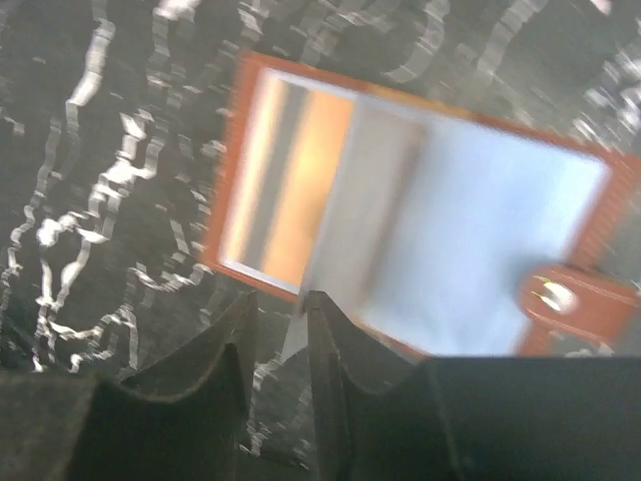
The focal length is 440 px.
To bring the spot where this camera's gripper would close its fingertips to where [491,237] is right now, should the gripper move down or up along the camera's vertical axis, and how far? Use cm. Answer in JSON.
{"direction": "up", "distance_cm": 2.0}

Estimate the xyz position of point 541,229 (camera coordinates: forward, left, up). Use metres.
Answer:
(0.170, -0.083, 0.004)

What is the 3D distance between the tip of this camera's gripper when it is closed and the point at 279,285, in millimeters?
64

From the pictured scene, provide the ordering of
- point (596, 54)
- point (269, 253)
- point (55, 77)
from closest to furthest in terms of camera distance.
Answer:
point (596, 54) < point (269, 253) < point (55, 77)

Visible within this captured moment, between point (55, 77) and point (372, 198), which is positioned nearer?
point (372, 198)

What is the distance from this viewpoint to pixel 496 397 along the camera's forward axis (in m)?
0.036

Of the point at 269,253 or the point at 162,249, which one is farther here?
the point at 162,249

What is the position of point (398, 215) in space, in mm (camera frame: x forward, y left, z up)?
(189, -33, 10)

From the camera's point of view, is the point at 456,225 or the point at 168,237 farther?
the point at 168,237

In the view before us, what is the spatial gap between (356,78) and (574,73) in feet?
0.263

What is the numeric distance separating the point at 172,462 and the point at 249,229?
0.503ft

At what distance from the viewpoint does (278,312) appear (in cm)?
22.1

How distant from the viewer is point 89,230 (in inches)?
9.72

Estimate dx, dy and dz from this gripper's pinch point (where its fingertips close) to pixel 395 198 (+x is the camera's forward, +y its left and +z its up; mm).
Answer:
(39, -51, 37)

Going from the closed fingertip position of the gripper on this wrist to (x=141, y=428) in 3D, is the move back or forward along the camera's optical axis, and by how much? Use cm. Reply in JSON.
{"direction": "back", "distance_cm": 10.0}

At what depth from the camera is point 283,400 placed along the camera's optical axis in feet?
0.761

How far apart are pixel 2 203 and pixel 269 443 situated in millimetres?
226

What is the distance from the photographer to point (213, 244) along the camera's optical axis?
22.0cm

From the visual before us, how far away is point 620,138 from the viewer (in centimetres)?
16.4

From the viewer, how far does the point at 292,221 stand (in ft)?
0.654

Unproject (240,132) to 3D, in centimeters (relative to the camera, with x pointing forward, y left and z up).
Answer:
(20.1, 3.8, 5.0)

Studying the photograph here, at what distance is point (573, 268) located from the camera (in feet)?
0.541

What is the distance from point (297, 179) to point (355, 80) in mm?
48

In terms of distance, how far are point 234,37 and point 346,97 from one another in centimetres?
6.2

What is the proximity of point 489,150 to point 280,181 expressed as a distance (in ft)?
0.285

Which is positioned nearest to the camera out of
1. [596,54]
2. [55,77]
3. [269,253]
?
[596,54]

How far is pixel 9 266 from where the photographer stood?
274mm
